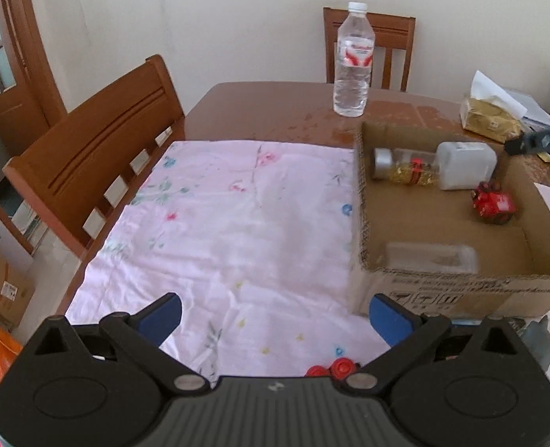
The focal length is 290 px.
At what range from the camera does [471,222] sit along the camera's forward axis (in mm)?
309

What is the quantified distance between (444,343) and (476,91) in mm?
604

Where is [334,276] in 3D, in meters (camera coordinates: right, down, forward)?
(0.060, 0.054, 0.288)

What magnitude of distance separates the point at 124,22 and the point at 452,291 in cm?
166.6

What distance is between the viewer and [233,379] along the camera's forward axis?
0.195 ft

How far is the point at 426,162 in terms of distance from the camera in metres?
0.331

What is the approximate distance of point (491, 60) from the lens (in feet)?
3.044

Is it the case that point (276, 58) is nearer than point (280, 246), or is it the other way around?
point (280, 246)

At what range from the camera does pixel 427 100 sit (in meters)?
0.583

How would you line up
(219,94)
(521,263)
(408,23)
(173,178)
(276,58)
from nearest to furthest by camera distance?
(521,263) < (173,178) < (219,94) < (408,23) < (276,58)

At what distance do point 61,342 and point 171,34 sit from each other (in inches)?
58.80

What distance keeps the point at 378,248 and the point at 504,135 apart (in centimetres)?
44.7

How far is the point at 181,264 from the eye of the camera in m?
0.305

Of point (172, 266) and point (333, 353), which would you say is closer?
point (333, 353)

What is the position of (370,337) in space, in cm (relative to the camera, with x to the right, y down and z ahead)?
(8.7, 10.4, 24.2)

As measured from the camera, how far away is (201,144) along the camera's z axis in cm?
46.5

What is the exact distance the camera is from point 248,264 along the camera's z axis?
0.300 m

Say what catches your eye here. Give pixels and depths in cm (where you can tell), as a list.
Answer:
- white plastic bottle (466,165): 31.7 cm
- cardboard box (464,285): 19.5 cm
- silver cap (382,163): 33.5 cm
- pink flowery cloth (232,218): 34.7 cm
- water bottle (352,61)
- clear plastic tub (430,255)
